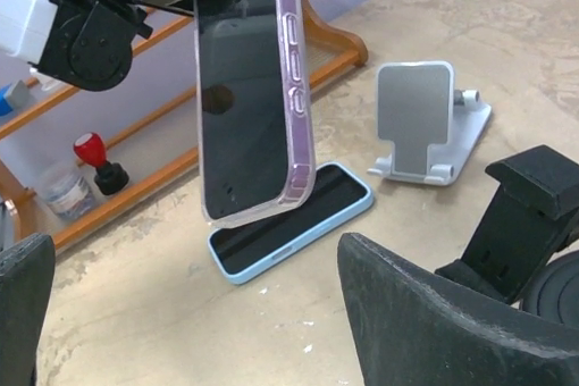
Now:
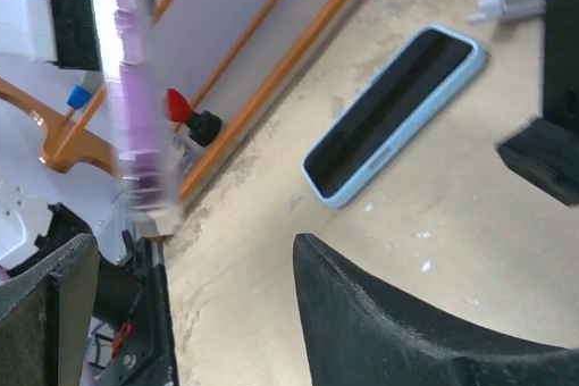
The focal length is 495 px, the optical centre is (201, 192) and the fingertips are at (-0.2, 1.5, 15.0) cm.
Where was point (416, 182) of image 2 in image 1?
[307, 279]
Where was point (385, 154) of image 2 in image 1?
[286, 251]
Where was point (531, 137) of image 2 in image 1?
[455, 270]
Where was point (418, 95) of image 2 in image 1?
[321, 212]
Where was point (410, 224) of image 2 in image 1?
[298, 312]
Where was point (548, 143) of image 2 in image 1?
[466, 277]
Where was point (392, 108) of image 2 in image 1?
[295, 214]
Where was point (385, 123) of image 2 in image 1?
[288, 225]
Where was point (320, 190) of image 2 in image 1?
[223, 265]
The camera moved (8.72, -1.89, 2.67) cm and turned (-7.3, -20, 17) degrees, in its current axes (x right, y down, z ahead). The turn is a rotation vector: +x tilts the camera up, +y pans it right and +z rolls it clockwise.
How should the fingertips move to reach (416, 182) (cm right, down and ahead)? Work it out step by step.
Match in image 1: (307, 279)
Lens distortion: small
Without the rotation = (307, 279) rotated by (7.3, 20, -17) degrees = (522, 156)
Parallax in x = 522 - 416 = 106 px
Pixels from centre = 522 - 201 = 321 px
Depth = (focal length * move right - pixels from centre * move ahead) / parallax = (495 * 8.72 - 321 * 2.67) / 106 = (4316.4 - 857.07) / 106 = 3459.33 / 106 = 32.6 cm
Right of the camera = (x - centre x) * depth / focal length = (416 - 201) * 32.6 / 495 = 14.2 cm
Down from the camera = (y - centre y) * depth / focal length = (182 - 192) * 32.6 / 495 = -0.7 cm
From the fingertips = (right, down, depth) - fingertips = (14.2, -0.7, 32.6) - (-0.2, 1.5, 15.0) = (14.4, -2.2, 17.6) cm
Between the fingers? no
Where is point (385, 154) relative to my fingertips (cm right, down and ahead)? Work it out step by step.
Match in image 1: (286, 251)
Lens distortion: small
Without the rotation = (286, 251) rotated by (7.3, 20, -17) degrees = (487, 133)
Parallax in x = 487 - 385 = 102 px
Pixels from centre = 487 - 201 = 286 px
Depth = (focal length * move right - pixels from centre * move ahead) / parallax = (495 * 8.72 - 286 * 2.67) / 102 = (4316.4 - 763.62) / 102 = 3552.78 / 102 = 34.8 cm
Right of the camera = (x - centre x) * depth / focal length = (385 - 201) * 34.8 / 495 = 12.9 cm
Down from the camera = (y - centre y) * depth / focal length = (154 - 192) * 34.8 / 495 = -2.7 cm
From the fingertips = (right, down, depth) - fingertips = (12.9, -2.7, 34.8) - (-0.2, 1.5, 15.0) = (13.1, -4.2, 19.8) cm
Between the fingers? no
